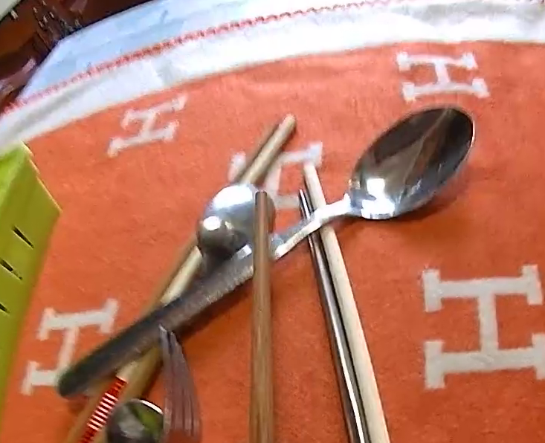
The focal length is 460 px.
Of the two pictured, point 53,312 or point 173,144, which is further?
point 173,144

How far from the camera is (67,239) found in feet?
0.76

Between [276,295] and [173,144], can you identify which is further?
[173,144]

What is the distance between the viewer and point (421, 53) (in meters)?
0.25

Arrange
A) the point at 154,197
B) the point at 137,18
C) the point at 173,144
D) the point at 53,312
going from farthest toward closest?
the point at 137,18, the point at 173,144, the point at 154,197, the point at 53,312

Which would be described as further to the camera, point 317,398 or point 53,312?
point 53,312

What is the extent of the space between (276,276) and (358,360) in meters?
0.05

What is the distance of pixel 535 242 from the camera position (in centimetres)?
15.6

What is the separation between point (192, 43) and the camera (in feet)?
1.09

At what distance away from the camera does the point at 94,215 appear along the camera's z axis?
0.24 metres

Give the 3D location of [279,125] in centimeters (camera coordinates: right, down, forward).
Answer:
(0.4, -5.0, 22.9)

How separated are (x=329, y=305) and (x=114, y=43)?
0.36m

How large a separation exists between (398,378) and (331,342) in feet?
0.09

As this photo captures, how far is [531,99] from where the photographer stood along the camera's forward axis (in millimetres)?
207

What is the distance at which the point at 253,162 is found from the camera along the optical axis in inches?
8.58

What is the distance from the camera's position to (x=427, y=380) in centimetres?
13.6

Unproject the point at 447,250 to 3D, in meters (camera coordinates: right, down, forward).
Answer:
(0.066, 0.008, 0.165)

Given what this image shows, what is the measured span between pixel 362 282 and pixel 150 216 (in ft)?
0.36

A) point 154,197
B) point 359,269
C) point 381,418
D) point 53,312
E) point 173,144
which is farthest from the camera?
point 173,144

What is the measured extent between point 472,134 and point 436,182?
0.03 meters

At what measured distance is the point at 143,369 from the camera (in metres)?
0.16

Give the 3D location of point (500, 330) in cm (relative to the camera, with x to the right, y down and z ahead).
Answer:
(7.9, 3.3, 14.0)

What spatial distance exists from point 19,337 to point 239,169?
5.44 inches
